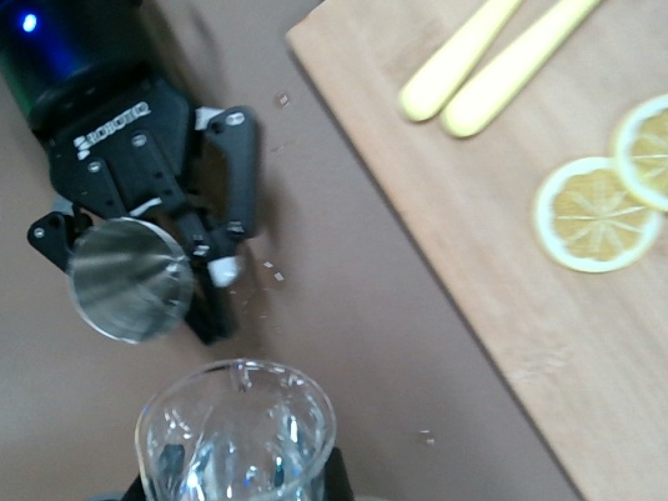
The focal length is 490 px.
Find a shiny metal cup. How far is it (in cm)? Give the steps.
Position in the image: (131, 276)
Edge pixels: (108, 221), (151, 336)
Apparent size = sqrt((151 - 108)^2 + (336 - 221)^2) = 123 px
Real size ≈ 4.9 cm
Depth = focal length * real size / apparent size = 490 * 4.9 / 123 = 19.5 cm
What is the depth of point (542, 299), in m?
0.255
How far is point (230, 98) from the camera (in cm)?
30.6
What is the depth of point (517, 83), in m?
0.245
